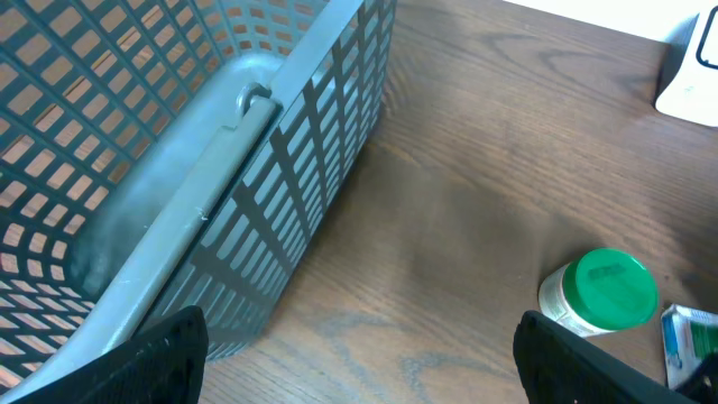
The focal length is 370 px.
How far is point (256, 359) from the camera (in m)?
0.365
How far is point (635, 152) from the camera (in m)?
0.446
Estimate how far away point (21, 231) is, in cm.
36.2
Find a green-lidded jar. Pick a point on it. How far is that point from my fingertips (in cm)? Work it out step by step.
Where the fingertips would meet: at (358, 331), depth: about 9.5 cm
Green-lidded jar: at (599, 293), depth: about 29.8 cm
Ahead = object depth - fingertip depth = 29.8 - 9.5 = 20.3 cm
Right of the fingertips: about 19.7 cm
Down from the fingertips: about 4.1 cm
Straight-line distance = sqrt(ahead^2 + right^2 + down^2) = sqrt(20.3^2 + 19.7^2 + 4.1^2) = 28.6 cm
